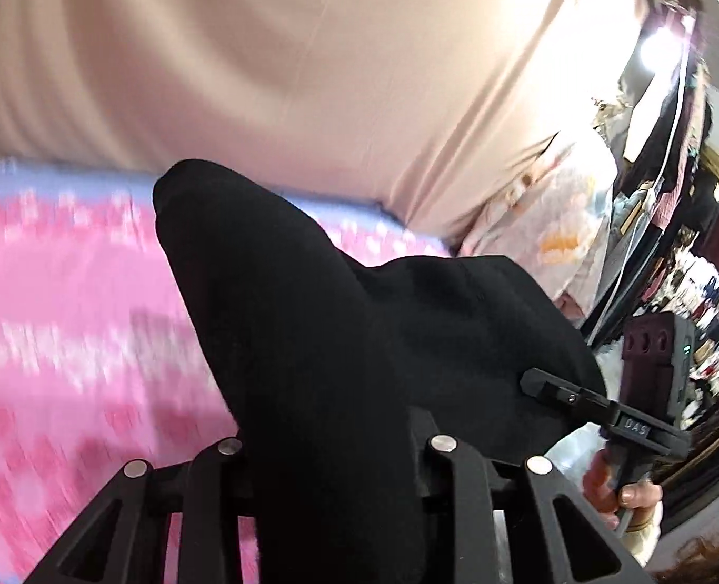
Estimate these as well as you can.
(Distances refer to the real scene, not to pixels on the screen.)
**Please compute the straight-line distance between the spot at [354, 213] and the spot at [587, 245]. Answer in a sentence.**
Going straight from the spot at [354, 213] to the spot at [587, 245] covers 615mm.

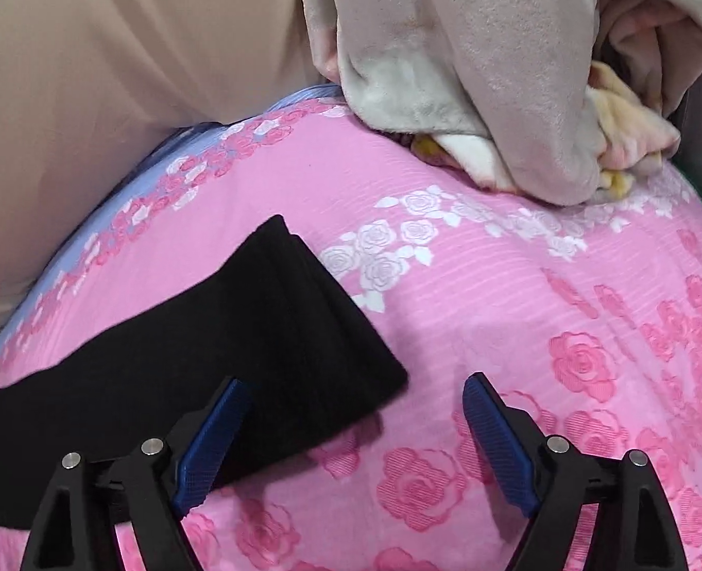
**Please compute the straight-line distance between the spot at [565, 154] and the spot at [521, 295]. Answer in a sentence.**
Going straight from the spot at [565, 154] to the spot at [521, 295] covers 130mm.

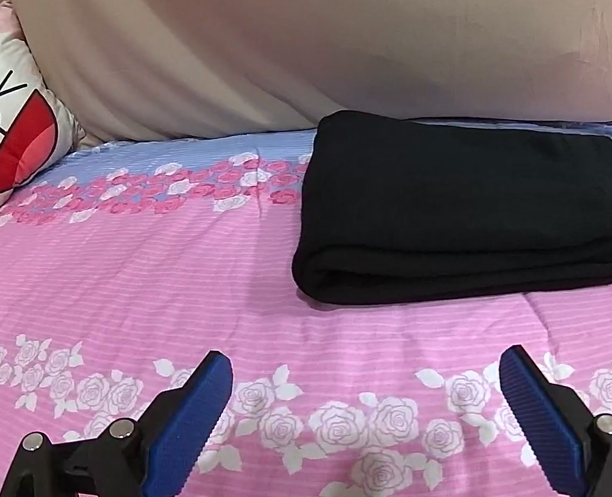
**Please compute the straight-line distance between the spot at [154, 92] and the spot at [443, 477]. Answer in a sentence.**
Going straight from the spot at [154, 92] to the spot at [443, 477] covers 532mm.

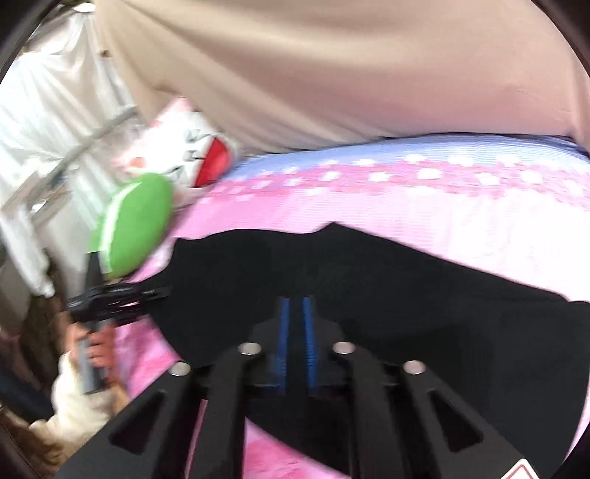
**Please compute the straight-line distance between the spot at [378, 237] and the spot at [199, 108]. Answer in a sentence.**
Going straight from the spot at [378, 237] to the spot at [199, 108] covers 703mm.

